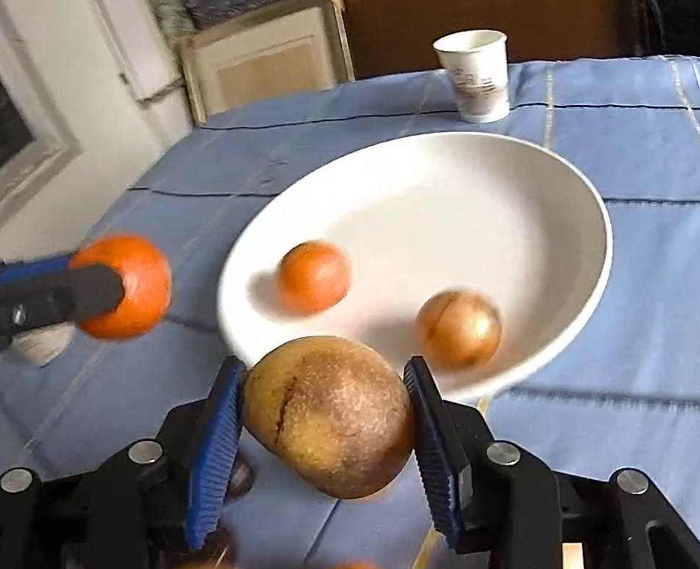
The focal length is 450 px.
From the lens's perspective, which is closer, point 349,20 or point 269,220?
point 269,220

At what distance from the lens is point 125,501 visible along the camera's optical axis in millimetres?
65

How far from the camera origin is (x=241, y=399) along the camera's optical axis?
4.25 inches

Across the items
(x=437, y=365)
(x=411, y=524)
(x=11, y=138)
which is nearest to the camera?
(x=411, y=524)

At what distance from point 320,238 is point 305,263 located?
0.275 ft

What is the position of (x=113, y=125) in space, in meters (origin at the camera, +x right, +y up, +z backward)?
(-0.800, 0.532, -1.300)

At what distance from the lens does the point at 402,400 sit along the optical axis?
104mm

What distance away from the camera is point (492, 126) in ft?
1.373

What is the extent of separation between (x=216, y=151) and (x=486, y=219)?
0.422 meters

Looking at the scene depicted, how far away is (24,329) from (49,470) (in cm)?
23.5

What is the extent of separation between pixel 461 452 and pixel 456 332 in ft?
0.443

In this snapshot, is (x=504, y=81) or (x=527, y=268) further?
(x=504, y=81)

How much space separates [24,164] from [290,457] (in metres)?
1.498

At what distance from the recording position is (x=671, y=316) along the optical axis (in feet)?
0.695

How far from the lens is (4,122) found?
102.7 cm

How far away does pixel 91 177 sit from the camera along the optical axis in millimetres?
1271

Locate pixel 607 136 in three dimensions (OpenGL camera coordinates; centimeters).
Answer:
(23.8, 13.0, -34.6)

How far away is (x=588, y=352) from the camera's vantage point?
22.0cm

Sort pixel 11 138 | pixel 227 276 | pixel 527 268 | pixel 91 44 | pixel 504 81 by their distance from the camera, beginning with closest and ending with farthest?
pixel 527 268 → pixel 227 276 → pixel 504 81 → pixel 11 138 → pixel 91 44

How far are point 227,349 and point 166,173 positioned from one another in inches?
15.06

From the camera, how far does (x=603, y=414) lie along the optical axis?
193 millimetres

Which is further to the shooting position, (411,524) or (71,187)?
(71,187)

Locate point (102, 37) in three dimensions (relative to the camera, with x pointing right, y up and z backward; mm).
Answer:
(-829, 822, -1175)
